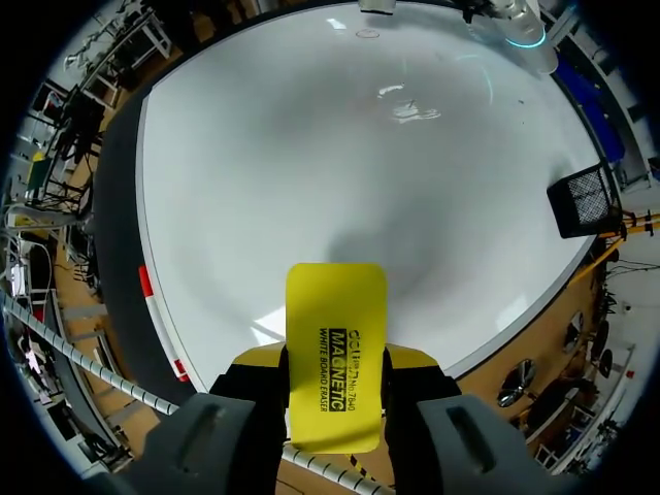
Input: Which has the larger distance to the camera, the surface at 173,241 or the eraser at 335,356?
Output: surface at 173,241
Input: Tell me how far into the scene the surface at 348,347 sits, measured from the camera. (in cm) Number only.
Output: 9.3
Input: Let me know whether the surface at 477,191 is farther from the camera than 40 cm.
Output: no
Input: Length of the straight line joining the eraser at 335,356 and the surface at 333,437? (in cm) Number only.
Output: 4.9
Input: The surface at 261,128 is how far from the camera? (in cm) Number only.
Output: 18.6
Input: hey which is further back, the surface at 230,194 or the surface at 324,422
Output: surface at 230,194
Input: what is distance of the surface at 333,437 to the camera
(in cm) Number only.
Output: 8.3
